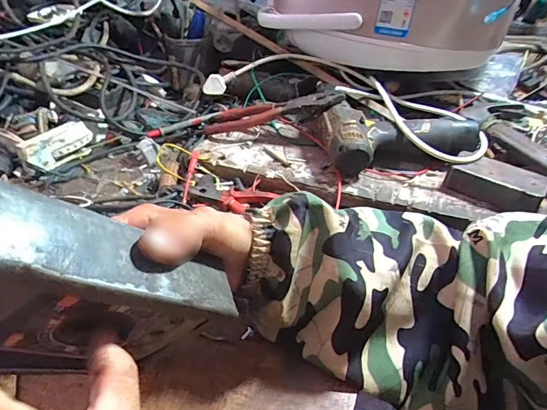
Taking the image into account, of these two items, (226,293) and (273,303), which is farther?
(273,303)

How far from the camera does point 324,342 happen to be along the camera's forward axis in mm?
337

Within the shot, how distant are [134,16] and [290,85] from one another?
0.356 m

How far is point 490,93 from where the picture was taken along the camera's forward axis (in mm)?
654

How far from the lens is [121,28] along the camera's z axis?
0.781 meters

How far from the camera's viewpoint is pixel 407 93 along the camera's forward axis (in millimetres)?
661

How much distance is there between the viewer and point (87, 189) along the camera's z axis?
20.90 inches

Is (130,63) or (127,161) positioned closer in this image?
(127,161)

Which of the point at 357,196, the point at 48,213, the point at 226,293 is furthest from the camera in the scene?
the point at 357,196

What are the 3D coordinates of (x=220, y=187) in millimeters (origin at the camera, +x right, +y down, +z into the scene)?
(-70, -23, 537)

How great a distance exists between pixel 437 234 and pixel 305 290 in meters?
0.140

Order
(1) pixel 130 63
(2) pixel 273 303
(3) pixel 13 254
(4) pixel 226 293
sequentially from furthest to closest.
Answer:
(1) pixel 130 63 > (2) pixel 273 303 > (4) pixel 226 293 > (3) pixel 13 254

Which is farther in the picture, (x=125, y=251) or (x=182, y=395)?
(x=182, y=395)

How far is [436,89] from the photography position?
662 millimetres

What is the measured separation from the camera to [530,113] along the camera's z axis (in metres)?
0.655

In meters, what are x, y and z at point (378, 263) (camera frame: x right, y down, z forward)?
(0.089, 0.049, 0.349)

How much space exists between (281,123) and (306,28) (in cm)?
14.9

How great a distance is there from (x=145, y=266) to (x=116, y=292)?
0.027 m

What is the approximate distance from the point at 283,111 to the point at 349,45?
154mm

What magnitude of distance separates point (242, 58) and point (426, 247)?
0.517 m

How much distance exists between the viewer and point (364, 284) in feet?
1.076

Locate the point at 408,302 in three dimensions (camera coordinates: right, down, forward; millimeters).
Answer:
(118, 85, 359)

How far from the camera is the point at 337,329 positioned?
333 millimetres
